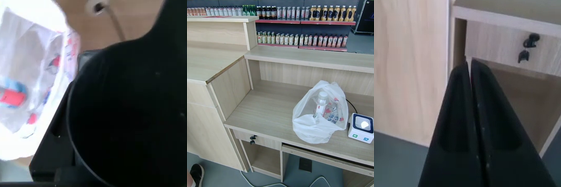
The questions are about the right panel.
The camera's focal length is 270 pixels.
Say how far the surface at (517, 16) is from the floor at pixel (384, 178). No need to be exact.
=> Around 74 cm.
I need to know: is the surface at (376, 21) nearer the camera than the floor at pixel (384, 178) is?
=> yes
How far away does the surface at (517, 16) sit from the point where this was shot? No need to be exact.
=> Roughly 54 cm from the viewpoint.
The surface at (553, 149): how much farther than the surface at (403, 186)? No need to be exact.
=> Approximately 18 cm.
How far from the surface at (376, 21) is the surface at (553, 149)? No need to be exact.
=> My estimate is 85 cm.
